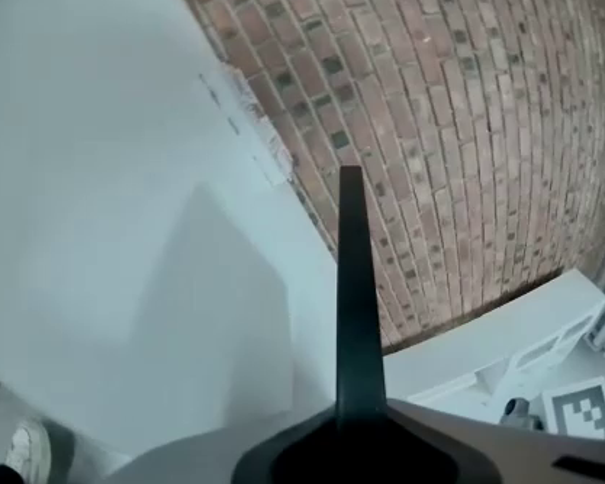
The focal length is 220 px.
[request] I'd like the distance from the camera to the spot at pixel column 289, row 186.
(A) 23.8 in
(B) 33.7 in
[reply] A
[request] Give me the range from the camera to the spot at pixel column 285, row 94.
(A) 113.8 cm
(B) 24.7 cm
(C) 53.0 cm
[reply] C
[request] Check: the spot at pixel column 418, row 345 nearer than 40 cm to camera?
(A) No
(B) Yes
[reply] A
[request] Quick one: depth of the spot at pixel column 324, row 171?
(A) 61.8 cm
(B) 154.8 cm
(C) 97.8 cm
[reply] A
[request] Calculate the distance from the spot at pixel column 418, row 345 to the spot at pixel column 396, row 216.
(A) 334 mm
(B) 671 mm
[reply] B
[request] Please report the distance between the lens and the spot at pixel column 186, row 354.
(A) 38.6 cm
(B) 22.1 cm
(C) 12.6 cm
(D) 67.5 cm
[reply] C
